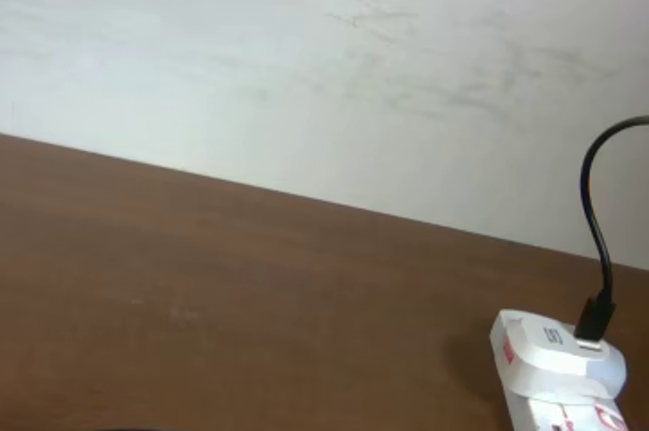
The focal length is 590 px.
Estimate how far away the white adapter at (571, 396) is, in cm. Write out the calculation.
Physical size ≈ 6.9 cm
Opposite edges: (508, 411), (622, 385)
Size in pixels = √((622 − 508)² + (411 − 385)²) = 117 px
Distance = focal length × physical size ÷ size in pixels = 590 × 6.9 ÷ 117 = 34.8 cm
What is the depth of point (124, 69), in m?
0.595
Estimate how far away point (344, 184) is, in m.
0.620
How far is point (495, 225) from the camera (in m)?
0.618
